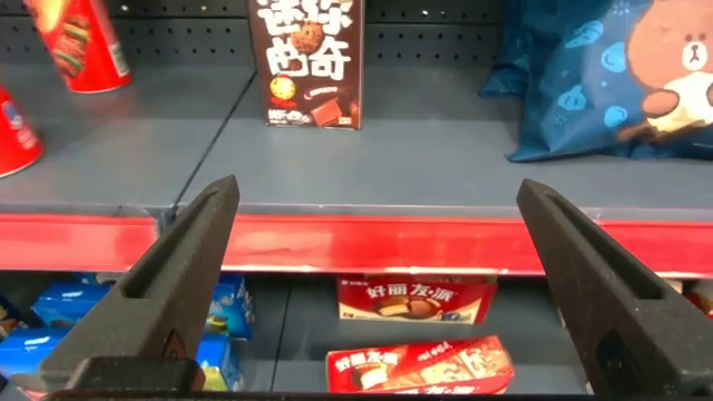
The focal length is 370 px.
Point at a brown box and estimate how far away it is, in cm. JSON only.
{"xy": [306, 61], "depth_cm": 31.8}
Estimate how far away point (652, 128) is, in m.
0.27
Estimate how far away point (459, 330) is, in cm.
63.9
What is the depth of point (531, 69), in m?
0.33
